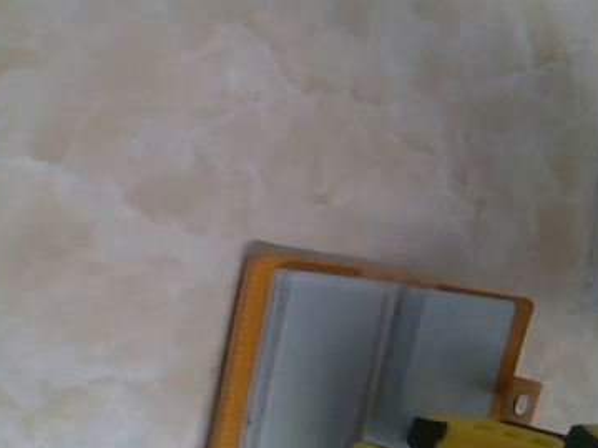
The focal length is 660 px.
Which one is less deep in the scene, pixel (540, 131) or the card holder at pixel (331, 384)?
the card holder at pixel (331, 384)
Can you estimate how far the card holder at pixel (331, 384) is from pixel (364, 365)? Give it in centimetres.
1.8 cm
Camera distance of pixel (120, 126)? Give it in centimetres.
20.4 cm
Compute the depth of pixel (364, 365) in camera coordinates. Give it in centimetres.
27.7 cm
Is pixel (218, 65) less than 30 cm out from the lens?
yes
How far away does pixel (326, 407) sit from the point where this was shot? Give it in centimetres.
26.6 cm
